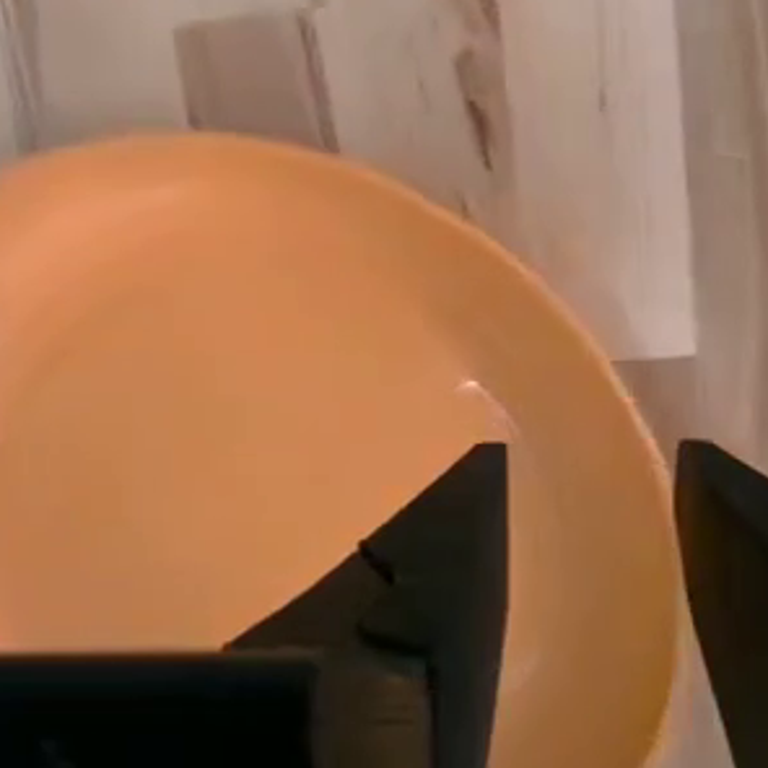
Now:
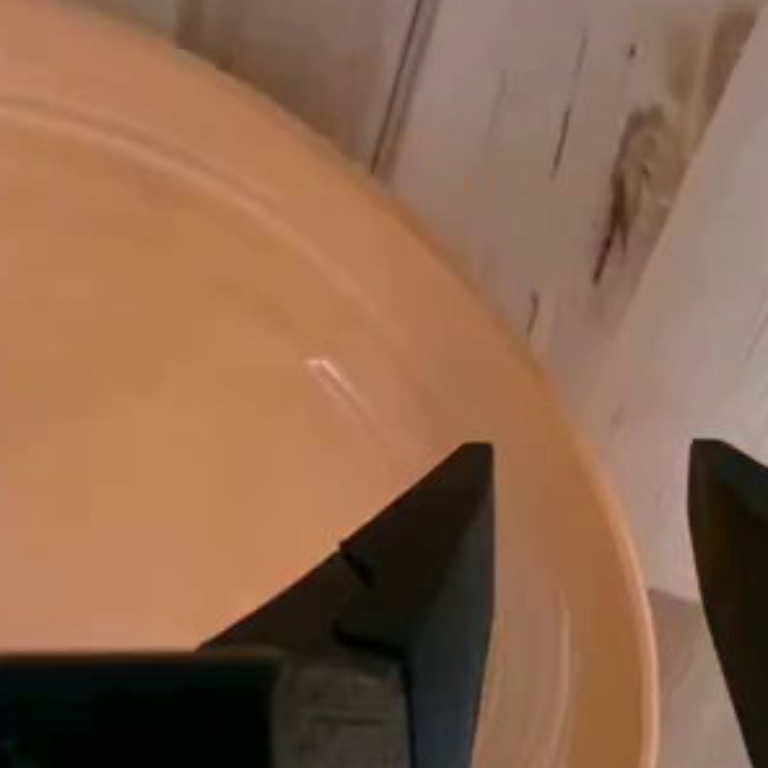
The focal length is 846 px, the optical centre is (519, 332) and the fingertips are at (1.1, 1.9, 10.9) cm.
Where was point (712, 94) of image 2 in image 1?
[493, 20]
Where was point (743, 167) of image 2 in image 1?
[535, 53]
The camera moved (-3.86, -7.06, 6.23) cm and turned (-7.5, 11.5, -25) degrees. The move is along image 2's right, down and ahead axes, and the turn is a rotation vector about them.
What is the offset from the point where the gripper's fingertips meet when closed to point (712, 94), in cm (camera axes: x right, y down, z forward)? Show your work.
Same point in image 1: (493, 20)
Lens distortion: small
Without the rotation = (493, 20) rotated by (7.5, -11.5, 25) degrees = (489, -132)
Parallax in y = -132 − 94 = -226 px
Pixels from centre = -132 − 332 = -464 px
Depth = (focal length × move down − pixels from centre × move ahead) ÷ parallax = (846 × (-7.06) − (-464) × 6.23) ÷ (-226) = (-5972.76 − (-2890.72)) ÷ (-226) = -3082.04 ÷ (-226) = 13.6 cm
Right of the camera = (x − centre x) × depth ÷ focal length = (712 − 519) × 13.6 ÷ 846 = 3.1 cm
Down from the camera = (y − centre y) × depth ÷ focal length = (94 − 332) × 13.6 ÷ 846 = -3.8 cm
From the fingertips = (right, down, depth) − fingertips = (3.1, -3.8, 13.6) − (1.1, 1.9, 10.9) = (2.0, -5.7, 2.7) cm
If I closed now, would that point be between the fingertips? no
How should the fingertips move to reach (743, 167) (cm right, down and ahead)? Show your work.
Same point in image 1: (535, 53)
Lens distortion: small
Without the rotation = (535, 53) rotated by (7.5, -11.5, 25) degrees = (514, -76)
Parallax in y = -76 − 167 = -243 px
Pixels from centre = -76 − 332 = -408 px
Depth = (focal length × move down − pixels from centre × move ahead) ÷ parallax = (846 × (-7.06) − (-408) × 6.23) ÷ (-243) = (-5972.76 − (-2541.84)) ÷ (-243) = -3430.92 ÷ (-243) = 14.1 cm
Right of the camera = (x − centre x) × depth ÷ focal length = (743 − 519) × 14.1 ÷ 846 = 3.7 cm
Down from the camera = (y − centre y) × depth ÷ focal length = (167 − 332) × 14.1 ÷ 846 = -2.8 cm
From the fingertips = (right, down, depth) − fingertips = (3.7, -2.8, 14.1) − (1.1, 1.9, 10.9) = (2.6, -4.7, 3.2) cm
If I closed now, would that point be between the fingertips? no
